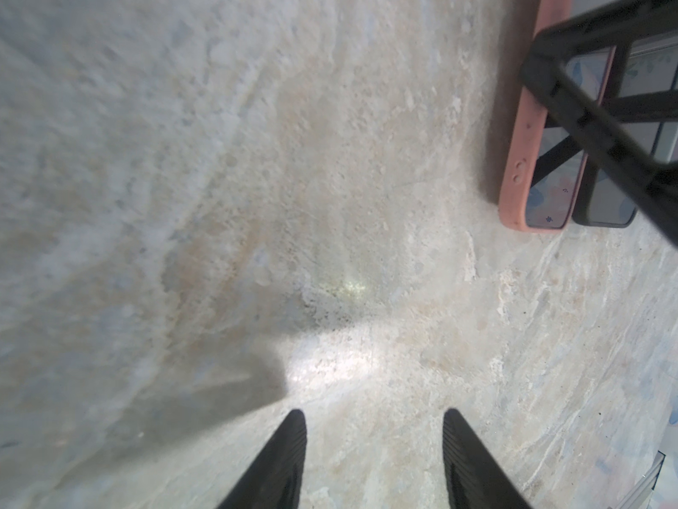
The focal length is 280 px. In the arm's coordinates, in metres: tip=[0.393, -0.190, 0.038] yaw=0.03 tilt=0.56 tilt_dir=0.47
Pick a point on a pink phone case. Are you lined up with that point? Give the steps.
Pink phone case: pixel (517, 132)
Going straight down, the gripper lands at: (339, 380)
Gap right in the image ≈ 0.077 m
Gap up in the image ≈ 0.092 m
Image right, in the arm's axes = (cos(yaw), sin(yaw)) = (cos(0.03), sin(0.03)) = (1.000, 0.030)
Image up, in the arm's axes = (-sin(yaw), cos(yaw)) = (-0.030, 1.000)
Move = gap right * image right + gap up * image up = 0.077 * (1.000, 0.030) + 0.092 * (-0.030, 1.000) = (0.074, 0.094) m
New position = tip + move = (0.393, -0.190) + (0.074, 0.094) = (0.467, -0.096) m
Distance to move = sqrt(0.074^2 + 0.094^2) = 0.120 m
Lined up (within 0.02 m)? 0.120 >= 0.02, so no
